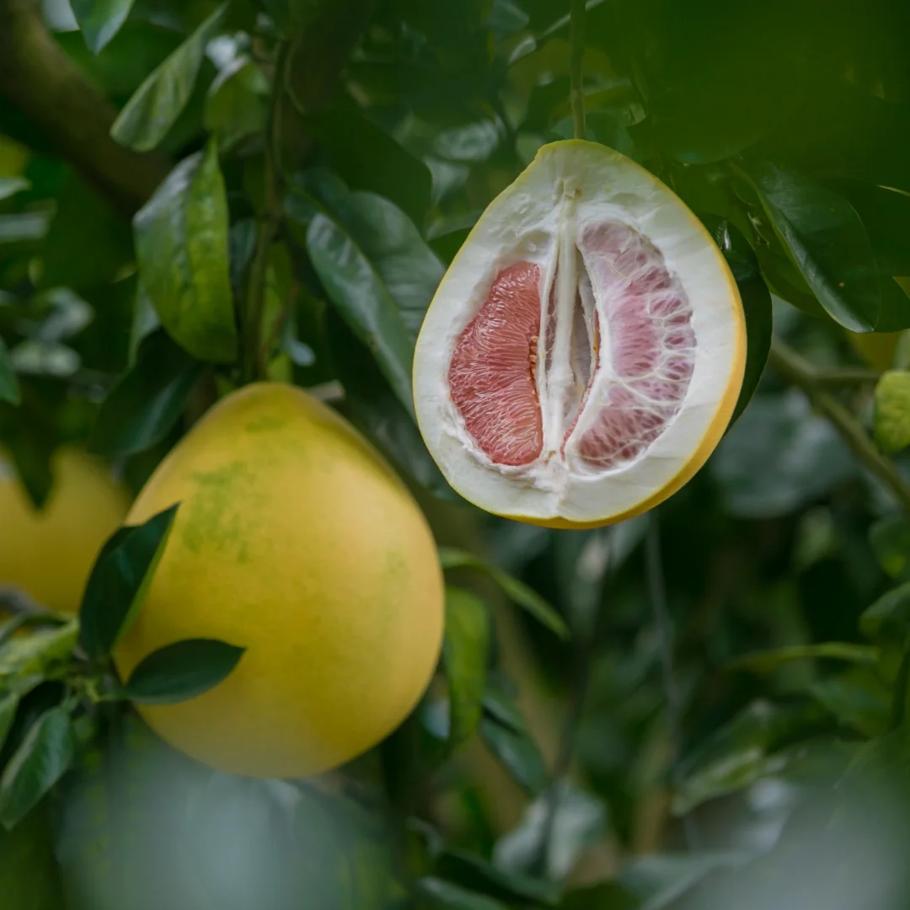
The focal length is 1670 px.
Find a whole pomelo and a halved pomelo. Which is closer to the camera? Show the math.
Whole pomelo: at (289, 587), depth ≈ 79.1 cm
Halved pomelo: at (580, 345), depth ≈ 67.2 cm
Compare the depths: 67.2 < 79.1
Closer: halved pomelo
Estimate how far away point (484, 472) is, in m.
0.65
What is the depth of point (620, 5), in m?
0.70
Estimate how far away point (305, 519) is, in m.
0.80
